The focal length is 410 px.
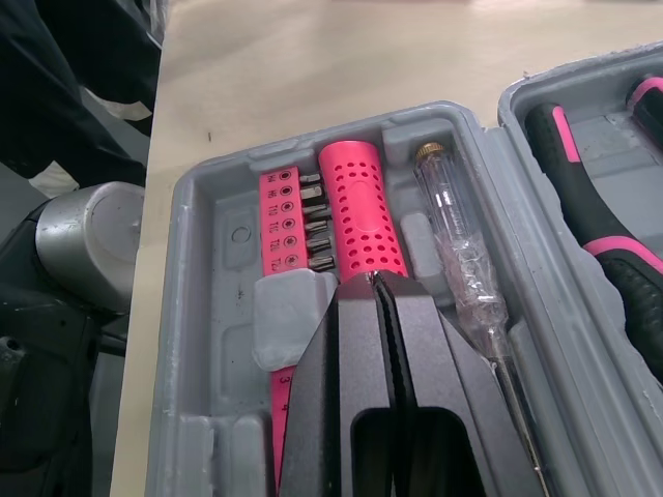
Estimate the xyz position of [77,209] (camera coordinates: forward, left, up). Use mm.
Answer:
(249, 157, 26)

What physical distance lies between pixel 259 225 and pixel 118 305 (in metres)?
0.155

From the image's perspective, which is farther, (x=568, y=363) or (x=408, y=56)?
(x=408, y=56)

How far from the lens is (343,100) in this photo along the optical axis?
0.197 m

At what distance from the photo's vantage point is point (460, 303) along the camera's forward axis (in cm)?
12.3

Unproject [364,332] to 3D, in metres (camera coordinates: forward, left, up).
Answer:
(0.067, -0.005, -0.013)

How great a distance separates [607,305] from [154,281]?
0.523 feet

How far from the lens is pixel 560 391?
0.333 ft

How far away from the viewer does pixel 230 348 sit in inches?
5.52

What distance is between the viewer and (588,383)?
0.330ft

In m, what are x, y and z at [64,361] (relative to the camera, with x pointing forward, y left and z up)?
(0.228, 0.150, -0.062)

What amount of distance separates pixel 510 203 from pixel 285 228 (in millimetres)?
77

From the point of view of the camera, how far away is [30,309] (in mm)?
221

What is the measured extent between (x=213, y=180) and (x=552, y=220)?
12.6cm

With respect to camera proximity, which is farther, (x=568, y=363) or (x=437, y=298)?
(x=437, y=298)

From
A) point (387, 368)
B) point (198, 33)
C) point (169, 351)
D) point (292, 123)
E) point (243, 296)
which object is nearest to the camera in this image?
point (387, 368)

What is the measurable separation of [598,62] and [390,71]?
0.291 feet

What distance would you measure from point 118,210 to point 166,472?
199 mm

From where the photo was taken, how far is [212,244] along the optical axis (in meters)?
0.163

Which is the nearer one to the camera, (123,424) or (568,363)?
(568,363)

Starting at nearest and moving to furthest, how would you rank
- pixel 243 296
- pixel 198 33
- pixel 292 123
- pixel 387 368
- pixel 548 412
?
pixel 387 368 < pixel 548 412 < pixel 243 296 < pixel 292 123 < pixel 198 33

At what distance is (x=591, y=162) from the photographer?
0.464 ft

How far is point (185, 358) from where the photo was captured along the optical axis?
0.129m
